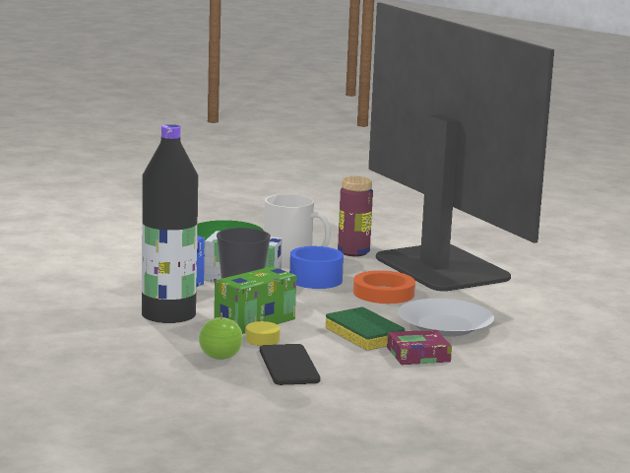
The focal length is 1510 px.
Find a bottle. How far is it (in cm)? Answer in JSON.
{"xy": [169, 233], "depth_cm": 236.3}
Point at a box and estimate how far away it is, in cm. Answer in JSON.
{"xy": [418, 347], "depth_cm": 227.3}
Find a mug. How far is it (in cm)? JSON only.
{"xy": [292, 223], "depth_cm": 267.5}
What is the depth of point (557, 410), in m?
2.131
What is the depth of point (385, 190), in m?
3.237
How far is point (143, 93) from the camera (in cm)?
411.6
